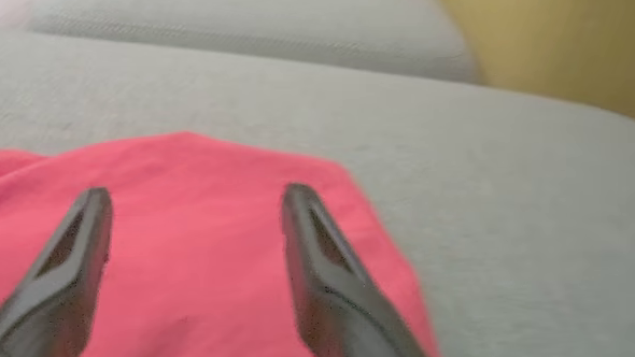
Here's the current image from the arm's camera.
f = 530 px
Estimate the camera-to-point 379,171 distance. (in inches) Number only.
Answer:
12.5
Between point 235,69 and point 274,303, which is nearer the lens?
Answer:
point 274,303
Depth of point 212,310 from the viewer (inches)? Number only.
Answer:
7.5
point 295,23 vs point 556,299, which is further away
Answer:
point 295,23
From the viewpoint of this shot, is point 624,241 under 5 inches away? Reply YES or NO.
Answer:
NO
